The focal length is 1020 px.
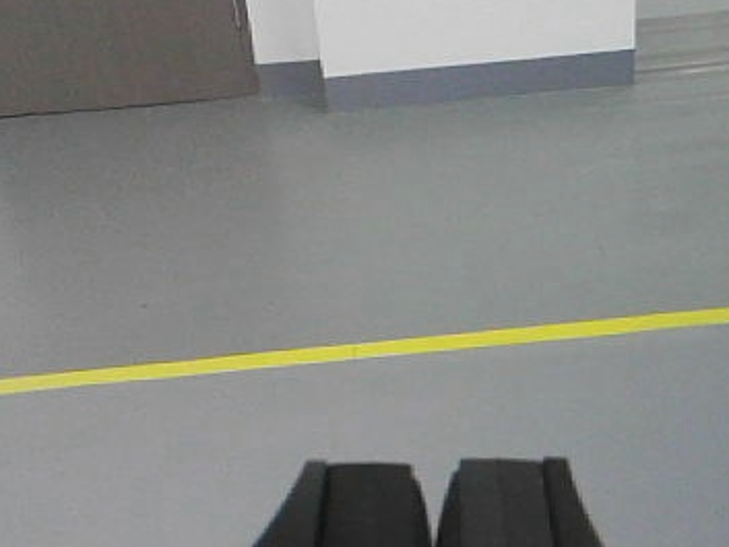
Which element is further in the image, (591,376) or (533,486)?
(591,376)

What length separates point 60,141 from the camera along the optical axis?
3.139m

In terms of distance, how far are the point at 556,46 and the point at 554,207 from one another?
0.878 meters

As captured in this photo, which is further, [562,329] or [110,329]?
[110,329]

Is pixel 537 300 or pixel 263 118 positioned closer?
pixel 537 300

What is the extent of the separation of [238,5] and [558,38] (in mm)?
999

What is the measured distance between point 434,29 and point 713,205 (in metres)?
1.106

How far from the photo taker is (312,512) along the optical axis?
113 millimetres

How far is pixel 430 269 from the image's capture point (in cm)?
211.8

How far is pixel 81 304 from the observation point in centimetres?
216.3

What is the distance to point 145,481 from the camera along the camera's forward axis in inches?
62.66

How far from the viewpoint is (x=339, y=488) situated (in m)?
0.126

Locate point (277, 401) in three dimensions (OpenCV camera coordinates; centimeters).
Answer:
(-14.6, 21.6, 174.3)

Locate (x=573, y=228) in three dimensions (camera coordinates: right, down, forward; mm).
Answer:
(457, -100, 2212)

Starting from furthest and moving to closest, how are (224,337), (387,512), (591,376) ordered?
(224,337) > (591,376) > (387,512)

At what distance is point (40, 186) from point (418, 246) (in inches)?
46.02

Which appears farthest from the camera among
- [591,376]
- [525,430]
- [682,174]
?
[682,174]

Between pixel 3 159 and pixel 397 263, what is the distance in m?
1.465

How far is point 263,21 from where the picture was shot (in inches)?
127.35

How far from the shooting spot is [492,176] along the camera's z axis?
2.518 m

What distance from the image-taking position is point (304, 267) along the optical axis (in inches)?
86.58

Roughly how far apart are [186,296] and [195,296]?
0.060 ft

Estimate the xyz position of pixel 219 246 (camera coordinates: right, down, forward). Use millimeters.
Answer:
(-326, -62, 2340)
